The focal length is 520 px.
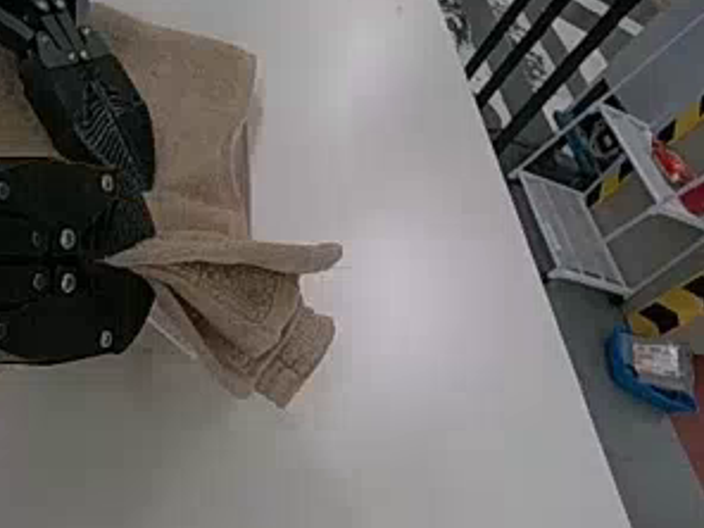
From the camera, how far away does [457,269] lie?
0.423 m

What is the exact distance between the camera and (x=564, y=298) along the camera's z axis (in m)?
2.002

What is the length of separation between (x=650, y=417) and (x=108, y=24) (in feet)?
6.672

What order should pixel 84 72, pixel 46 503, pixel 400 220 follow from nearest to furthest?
pixel 46 503 < pixel 84 72 < pixel 400 220

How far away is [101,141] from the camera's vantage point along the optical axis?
0.936ft

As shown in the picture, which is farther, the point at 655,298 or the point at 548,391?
the point at 655,298

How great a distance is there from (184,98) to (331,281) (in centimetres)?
17.0

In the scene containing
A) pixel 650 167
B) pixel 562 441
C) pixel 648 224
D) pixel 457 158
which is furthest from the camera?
pixel 648 224

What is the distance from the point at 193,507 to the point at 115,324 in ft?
0.336

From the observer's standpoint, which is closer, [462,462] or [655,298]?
[462,462]

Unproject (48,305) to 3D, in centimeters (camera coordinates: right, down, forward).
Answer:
(-9.1, 1.2, 15.0)

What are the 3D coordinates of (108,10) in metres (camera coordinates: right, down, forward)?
(-0.182, -0.189, 0.373)

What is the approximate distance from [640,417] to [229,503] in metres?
1.935

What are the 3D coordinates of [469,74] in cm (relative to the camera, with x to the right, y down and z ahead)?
(49.6, -80.1, 219.1)

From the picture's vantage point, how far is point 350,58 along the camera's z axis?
54.9 centimetres

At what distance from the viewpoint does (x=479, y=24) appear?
3509 millimetres

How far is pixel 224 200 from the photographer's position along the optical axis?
12.90 inches

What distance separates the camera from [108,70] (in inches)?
11.57

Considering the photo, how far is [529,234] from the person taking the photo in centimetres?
212.5

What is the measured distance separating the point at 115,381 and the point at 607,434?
69.79 inches

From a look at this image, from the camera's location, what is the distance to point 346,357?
32.1 cm

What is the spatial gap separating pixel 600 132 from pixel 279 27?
2.351 meters

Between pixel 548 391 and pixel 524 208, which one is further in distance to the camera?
pixel 524 208
